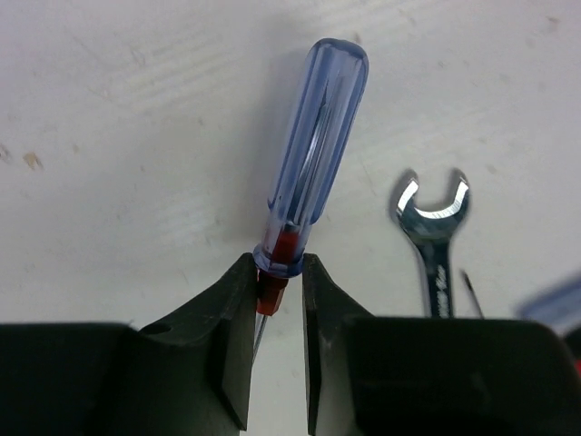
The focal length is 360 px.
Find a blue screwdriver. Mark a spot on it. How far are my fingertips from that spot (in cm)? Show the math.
Where the fingertips would meet: pixel (278, 262), depth: about 14.9 cm
Blue screwdriver: pixel (331, 88), depth: about 10.7 cm
Ahead = object depth - fingertip depth = 10.7 - 14.9 = -4.2 cm
Right of the fingertips: about 1.8 cm
Down from the fingertips: about -5.7 cm
Total distance = sqrt(ahead^2 + right^2 + down^2) = sqrt((-4.2)^2 + 1.8^2 + (-5.7)^2) = 7.3 cm
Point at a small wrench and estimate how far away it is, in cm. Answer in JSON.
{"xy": [430, 231], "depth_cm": 17.0}
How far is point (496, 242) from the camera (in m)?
0.179
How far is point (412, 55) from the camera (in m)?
0.136
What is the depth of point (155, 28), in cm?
12.4
